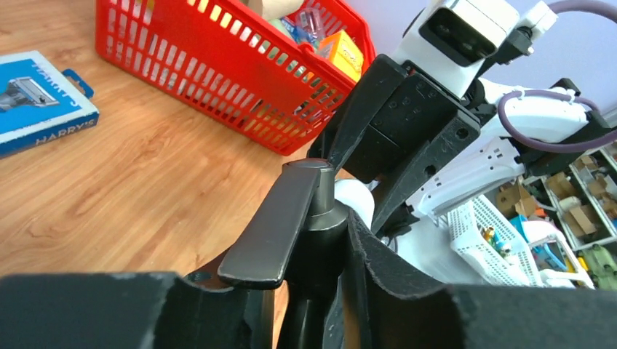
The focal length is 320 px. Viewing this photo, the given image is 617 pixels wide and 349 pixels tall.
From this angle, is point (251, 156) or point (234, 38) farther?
point (251, 156)

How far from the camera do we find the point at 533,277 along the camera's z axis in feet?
3.195

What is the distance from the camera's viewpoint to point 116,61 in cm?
51.1

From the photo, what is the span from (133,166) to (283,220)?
1.444 ft

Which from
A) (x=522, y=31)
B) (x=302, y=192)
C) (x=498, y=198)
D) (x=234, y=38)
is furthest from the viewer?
(x=498, y=198)

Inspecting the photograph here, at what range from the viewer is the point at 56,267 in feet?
1.115

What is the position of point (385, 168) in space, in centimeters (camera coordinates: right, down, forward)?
(5.8, -0.7, 25.6)

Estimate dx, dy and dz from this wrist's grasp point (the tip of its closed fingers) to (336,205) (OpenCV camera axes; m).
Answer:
(0.011, -0.006, -0.016)

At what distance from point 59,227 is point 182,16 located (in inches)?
12.38

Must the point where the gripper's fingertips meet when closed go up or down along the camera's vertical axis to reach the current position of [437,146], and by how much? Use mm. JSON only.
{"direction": "up", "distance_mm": 39}

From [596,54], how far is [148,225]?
89.3 cm

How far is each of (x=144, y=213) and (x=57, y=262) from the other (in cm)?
11.0

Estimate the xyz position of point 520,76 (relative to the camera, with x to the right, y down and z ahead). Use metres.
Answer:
(0.469, -0.229, 0.707)

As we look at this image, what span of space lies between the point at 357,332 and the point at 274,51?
0.461 meters

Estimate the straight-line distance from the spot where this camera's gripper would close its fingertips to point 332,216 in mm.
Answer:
26

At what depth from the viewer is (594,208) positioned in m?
3.895

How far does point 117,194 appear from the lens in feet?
1.378

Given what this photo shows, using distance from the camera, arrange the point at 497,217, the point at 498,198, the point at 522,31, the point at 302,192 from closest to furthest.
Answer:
the point at 302,192, the point at 522,31, the point at 497,217, the point at 498,198

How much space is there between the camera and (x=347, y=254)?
111 mm

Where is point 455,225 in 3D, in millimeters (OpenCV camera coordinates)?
(420, 141, 930)

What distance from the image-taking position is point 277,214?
10.0 centimetres

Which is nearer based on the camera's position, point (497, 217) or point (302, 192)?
point (302, 192)

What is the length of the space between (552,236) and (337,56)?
1.750 m

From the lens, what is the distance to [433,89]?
208 millimetres

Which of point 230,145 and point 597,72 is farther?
point 597,72

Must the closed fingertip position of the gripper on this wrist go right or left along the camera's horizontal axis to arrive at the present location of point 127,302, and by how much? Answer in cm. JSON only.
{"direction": "left", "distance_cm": 1.8}

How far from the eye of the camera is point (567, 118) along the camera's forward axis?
0.397 m
